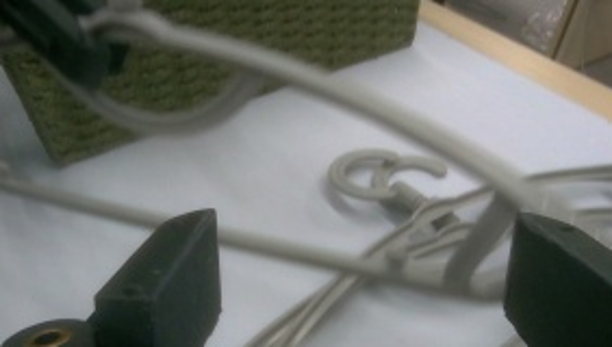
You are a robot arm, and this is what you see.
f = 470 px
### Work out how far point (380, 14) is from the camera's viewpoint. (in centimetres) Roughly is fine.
That's 48 cm.

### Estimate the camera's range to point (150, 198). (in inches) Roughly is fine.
Close to 14 in.

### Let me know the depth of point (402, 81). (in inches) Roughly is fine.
19 in.

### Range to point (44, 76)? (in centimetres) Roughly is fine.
That's 33 cm.

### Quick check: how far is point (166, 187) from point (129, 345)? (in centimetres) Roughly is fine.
Estimated: 30 cm.

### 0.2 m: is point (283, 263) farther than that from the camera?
yep

